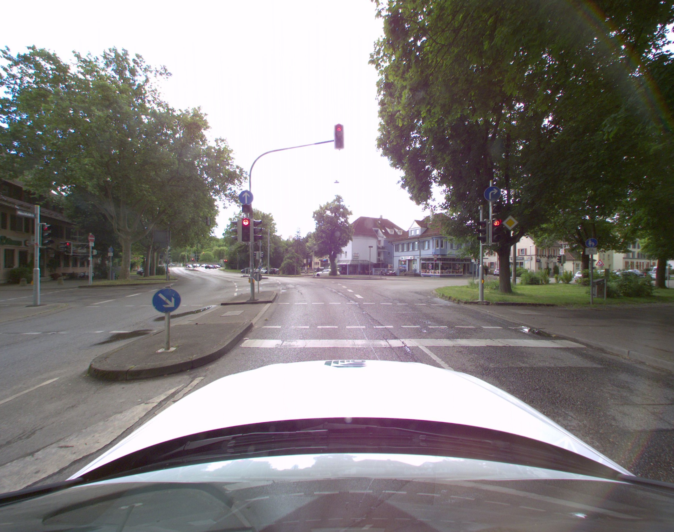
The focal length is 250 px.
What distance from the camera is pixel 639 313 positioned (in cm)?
893

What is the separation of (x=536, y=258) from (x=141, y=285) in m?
62.0

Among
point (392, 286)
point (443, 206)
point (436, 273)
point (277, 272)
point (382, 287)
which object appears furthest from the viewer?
point (277, 272)

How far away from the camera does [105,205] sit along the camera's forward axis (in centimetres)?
2240

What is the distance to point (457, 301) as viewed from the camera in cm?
1102

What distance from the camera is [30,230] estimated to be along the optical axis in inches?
923

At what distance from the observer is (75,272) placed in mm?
30840

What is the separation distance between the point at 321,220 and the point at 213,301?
27.1 meters

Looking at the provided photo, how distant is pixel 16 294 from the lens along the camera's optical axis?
15.3 metres

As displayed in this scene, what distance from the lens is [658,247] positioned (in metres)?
17.6

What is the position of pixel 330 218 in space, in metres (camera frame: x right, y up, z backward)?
(-1.49, 6.14, -34.05)

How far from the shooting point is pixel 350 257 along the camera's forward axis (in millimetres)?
57037

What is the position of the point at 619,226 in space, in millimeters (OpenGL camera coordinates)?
(27441, 3699, -24946)

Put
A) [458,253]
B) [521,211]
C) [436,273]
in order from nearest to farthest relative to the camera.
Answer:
1. [521,211]
2. [458,253]
3. [436,273]

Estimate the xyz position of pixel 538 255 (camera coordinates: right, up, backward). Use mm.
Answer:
(38795, 1659, -49638)

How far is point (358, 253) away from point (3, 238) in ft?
158

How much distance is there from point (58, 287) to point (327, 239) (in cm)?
2672

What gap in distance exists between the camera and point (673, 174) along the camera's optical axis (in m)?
8.18

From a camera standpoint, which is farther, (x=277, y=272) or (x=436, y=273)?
(x=277, y=272)

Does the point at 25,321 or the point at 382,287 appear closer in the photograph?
the point at 25,321

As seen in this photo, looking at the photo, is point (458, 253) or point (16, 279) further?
point (16, 279)

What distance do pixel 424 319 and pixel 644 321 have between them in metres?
6.37

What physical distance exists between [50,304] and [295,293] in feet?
34.0
